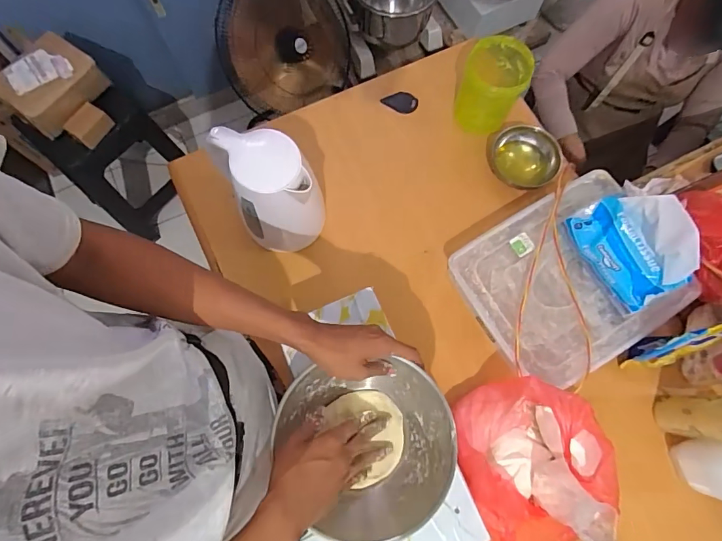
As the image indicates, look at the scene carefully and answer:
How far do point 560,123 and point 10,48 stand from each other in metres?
1.625

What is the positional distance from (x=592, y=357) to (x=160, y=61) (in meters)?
1.757

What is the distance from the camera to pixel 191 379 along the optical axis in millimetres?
403

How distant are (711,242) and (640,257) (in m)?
0.148

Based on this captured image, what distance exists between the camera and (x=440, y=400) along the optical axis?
534 millimetres

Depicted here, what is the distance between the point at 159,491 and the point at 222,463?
6.2 cm

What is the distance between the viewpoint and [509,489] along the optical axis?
65.3 cm

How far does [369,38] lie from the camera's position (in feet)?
5.208

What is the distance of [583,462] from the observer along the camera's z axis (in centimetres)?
67.2

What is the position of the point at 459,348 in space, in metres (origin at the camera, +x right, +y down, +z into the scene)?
(0.203, 0.161, 0.875)

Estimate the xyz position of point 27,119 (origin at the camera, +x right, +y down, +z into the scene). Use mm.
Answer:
(-873, -397, 1112)

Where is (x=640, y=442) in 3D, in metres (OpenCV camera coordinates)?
(0.500, 0.308, 0.758)

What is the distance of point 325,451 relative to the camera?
0.470 meters

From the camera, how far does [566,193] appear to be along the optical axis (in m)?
0.800

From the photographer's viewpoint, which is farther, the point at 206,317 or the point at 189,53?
the point at 189,53

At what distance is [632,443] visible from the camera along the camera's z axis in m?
0.766

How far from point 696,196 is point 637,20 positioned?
624 mm

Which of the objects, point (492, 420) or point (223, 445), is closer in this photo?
point (223, 445)

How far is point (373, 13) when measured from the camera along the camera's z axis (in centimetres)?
141.2

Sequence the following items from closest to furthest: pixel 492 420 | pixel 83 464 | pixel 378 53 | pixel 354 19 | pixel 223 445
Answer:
1. pixel 83 464
2. pixel 223 445
3. pixel 492 420
4. pixel 354 19
5. pixel 378 53

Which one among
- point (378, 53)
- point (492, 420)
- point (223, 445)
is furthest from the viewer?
point (378, 53)

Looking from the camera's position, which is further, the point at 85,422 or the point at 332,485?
the point at 332,485

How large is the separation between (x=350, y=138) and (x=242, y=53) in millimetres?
819
